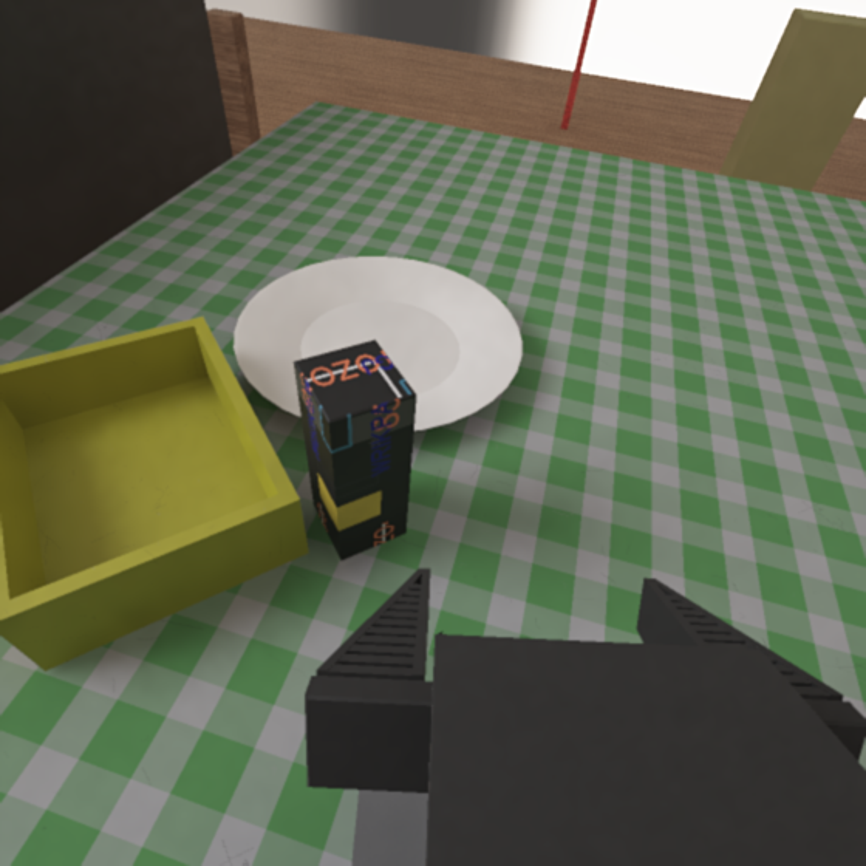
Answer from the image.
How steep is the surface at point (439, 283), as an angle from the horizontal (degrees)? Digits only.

19

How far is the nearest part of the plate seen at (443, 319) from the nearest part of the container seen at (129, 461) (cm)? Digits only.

1.2

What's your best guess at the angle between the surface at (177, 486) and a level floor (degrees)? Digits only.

0

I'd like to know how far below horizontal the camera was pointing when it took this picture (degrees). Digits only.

47

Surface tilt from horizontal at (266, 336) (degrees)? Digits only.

19

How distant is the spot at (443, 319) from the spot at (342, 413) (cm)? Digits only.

25.9

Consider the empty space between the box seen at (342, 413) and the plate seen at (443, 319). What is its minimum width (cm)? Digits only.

2.5

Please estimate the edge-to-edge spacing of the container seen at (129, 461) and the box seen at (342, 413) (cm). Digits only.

1.4

